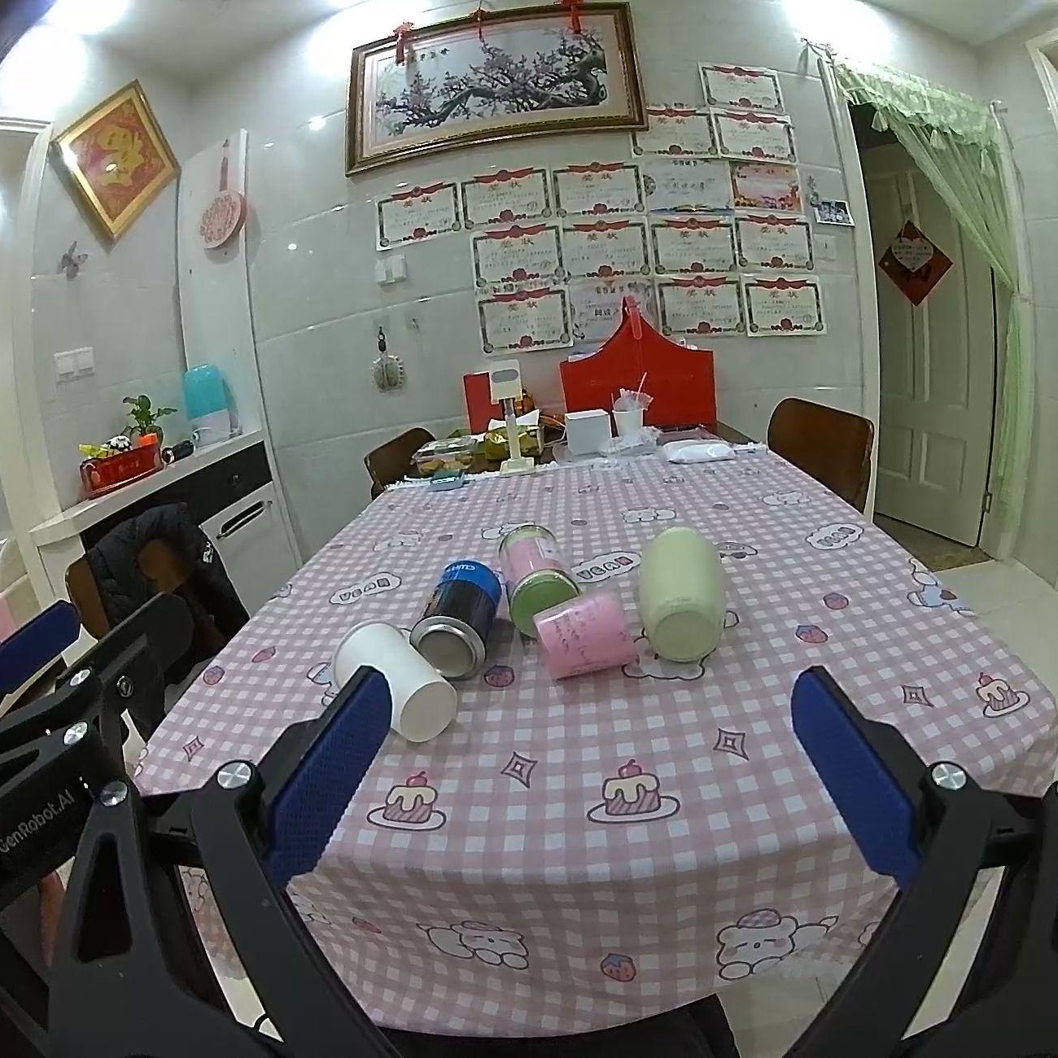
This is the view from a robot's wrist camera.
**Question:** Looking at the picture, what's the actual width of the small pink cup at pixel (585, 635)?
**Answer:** It measures about 68 mm.

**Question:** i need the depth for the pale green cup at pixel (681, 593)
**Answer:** The pale green cup at pixel (681, 593) sits about 385 mm away.

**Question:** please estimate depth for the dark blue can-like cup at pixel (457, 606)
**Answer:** 404 mm, roughly.

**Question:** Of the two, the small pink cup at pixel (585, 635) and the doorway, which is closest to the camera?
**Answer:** The small pink cup is in front.

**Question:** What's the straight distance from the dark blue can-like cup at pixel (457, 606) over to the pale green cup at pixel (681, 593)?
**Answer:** Roughly 182 mm.

